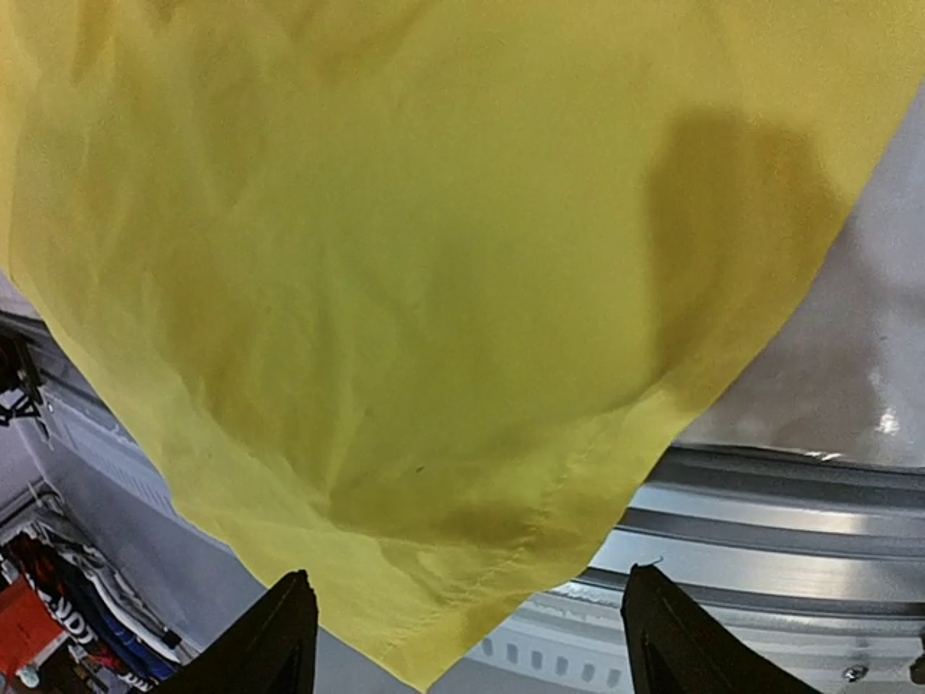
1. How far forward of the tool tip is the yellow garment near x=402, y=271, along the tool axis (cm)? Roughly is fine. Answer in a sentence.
The forward offset of the yellow garment near x=402, y=271 from the gripper's fingertips along the gripper's pointing direction is 4 cm.
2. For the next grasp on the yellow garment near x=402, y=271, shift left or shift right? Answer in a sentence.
To center on the yellow garment near x=402, y=271, the arm must translate left.
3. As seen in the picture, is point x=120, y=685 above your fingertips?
No.
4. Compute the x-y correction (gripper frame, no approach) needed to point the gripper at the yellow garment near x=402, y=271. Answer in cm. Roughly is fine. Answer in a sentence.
Move the gripper 1 cm to the left and 6 cm up.
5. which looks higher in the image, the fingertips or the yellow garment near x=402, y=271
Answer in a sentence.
In the image, the yellow garment near x=402, y=271 appears higher than the fingertips.
